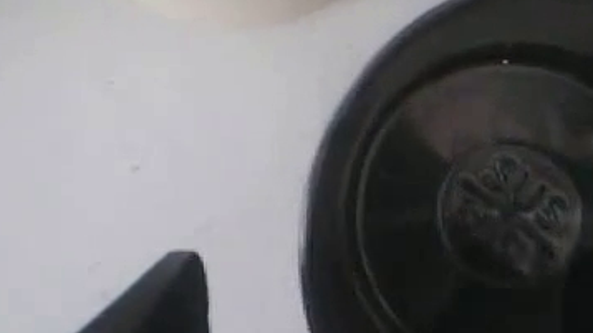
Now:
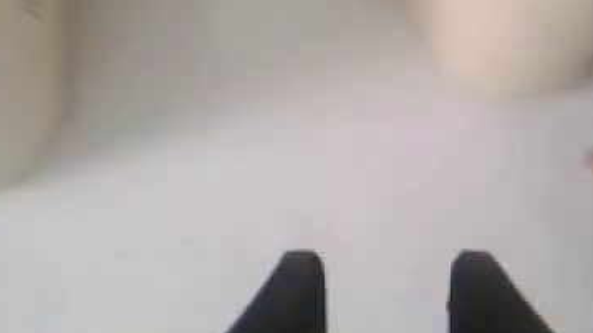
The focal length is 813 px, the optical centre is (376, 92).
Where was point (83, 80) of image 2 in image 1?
out of view
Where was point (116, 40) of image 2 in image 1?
out of view
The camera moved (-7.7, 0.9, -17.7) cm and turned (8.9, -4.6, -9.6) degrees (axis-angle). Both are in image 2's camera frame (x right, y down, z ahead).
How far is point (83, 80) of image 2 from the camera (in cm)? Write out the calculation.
Same point in image 1: out of view, so can't triangulate
Depth by eye ~ 39.4 cm
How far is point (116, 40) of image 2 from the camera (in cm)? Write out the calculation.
Same point in image 1: out of view, so can't triangulate
Depth by eye ~ 40.4 cm
